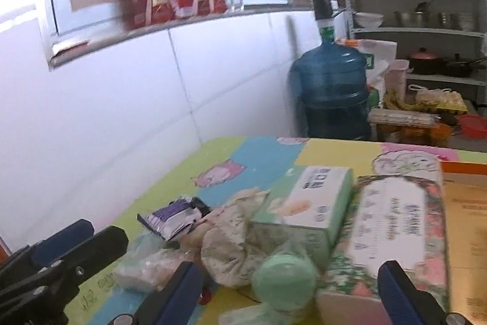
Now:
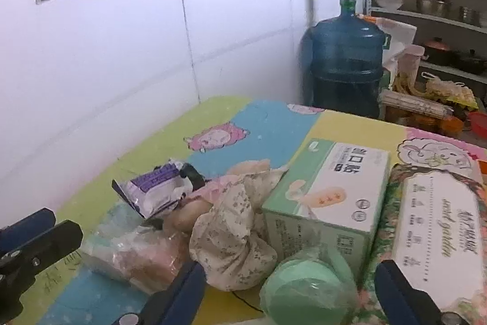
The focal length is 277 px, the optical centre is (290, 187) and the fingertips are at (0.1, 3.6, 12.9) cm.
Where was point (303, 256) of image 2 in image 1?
[279, 250]
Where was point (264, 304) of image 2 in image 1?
[255, 290]
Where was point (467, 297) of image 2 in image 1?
[408, 268]
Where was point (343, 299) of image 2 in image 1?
[308, 276]
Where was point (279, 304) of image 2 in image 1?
[263, 286]
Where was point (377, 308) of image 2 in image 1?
[334, 281]
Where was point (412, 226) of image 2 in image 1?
[365, 221]
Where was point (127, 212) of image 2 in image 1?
[151, 238]
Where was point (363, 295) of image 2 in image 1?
[325, 273]
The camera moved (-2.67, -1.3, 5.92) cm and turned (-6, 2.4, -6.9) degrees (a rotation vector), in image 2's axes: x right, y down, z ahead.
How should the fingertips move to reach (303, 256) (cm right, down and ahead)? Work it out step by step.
Match in image 1: (279, 250)
Lens distortion: small
Corrected for the turn = (279, 250) rotated by (6, -2.4, 6.9) degrees = (262, 218)
Disparity in x = 262 - 303 = -41 px
Pixels from centre = 262 - 290 = -28 px
Depth = (focal length · move right - pixels from centre · move ahead) / disparity = (277 · (-2.67) - (-28) · 5.92) / (-41) = (-739.59 - (-165.76)) / (-41) = -573.83 / (-41) = 14.0 cm
Right of the camera = (x - centre x) · depth / focal length = (303 - 290) · 14.0 / 277 = 0.7 cm
Down from the camera = (y - centre y) · depth / focal length = (256 - 187) · 14.0 / 277 = 3.5 cm
Offset = (right, down, depth) - fingertips = (0.7, 3.5, 14.0) - (0.1, 3.6, 12.9) = (0.6, -0.1, 1.1) cm
Between the fingers? maybe
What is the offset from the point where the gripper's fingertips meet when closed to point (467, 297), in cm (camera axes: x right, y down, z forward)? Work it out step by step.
Match in image 1: (408, 268)
Lens distortion: too large to triangulate
Depth ≈ 11.3 cm
Right of the camera ≈ 9.1 cm
Down from the camera ≈ 5.6 cm
Offset = (right, down, depth) - fingertips = (9.1, 5.6, 11.3) - (0.1, 3.6, 12.9) = (9.0, 2.0, -1.6) cm
Between the fingers? no
